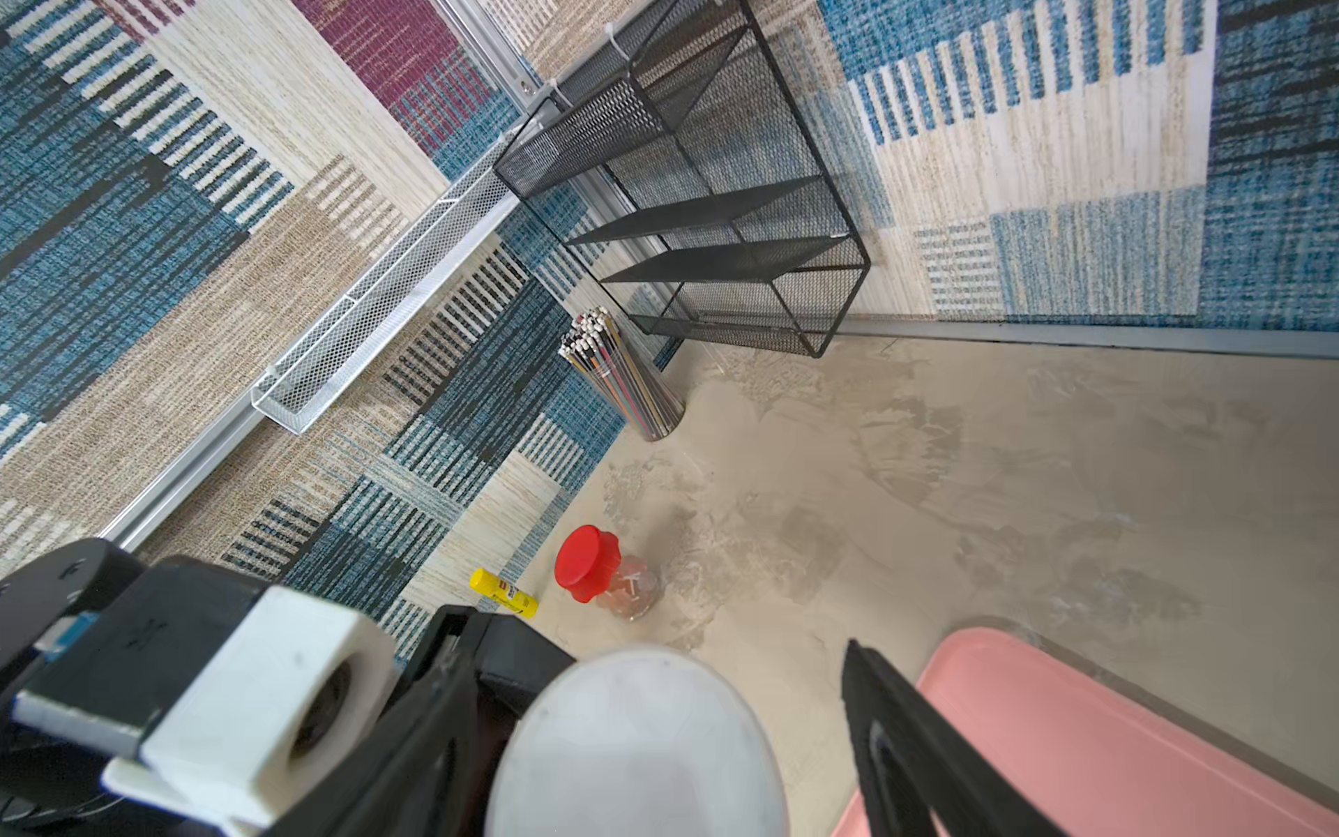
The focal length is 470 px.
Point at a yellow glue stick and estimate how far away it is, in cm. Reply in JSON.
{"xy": [504, 591], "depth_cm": 61.7}
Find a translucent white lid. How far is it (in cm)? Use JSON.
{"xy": [637, 746], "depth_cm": 8.5}
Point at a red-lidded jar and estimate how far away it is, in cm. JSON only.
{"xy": [587, 566], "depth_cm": 47.2}
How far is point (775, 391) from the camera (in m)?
0.612
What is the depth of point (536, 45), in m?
0.589
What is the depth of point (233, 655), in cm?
8.8
